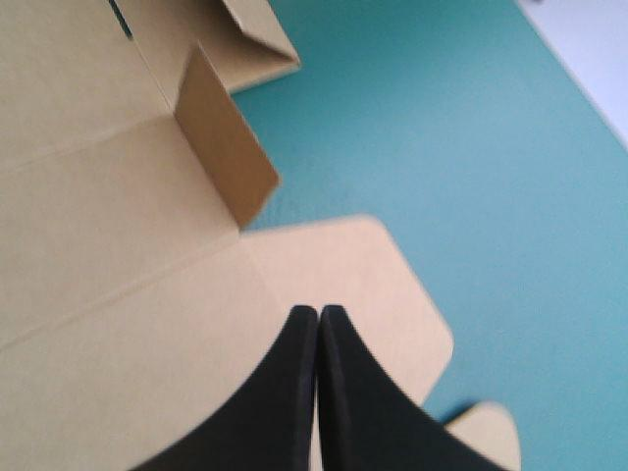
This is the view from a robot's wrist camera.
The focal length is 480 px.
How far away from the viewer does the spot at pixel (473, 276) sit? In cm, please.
36.4 centimeters
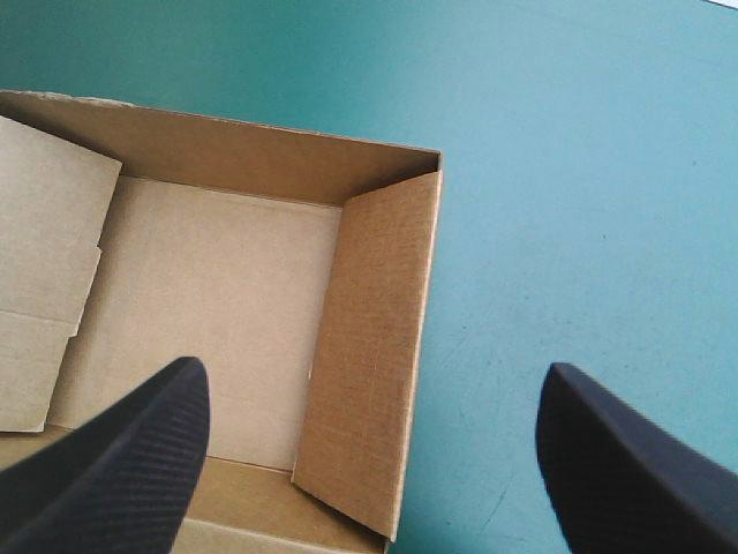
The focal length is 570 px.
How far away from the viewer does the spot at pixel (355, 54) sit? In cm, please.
44.6 centimeters
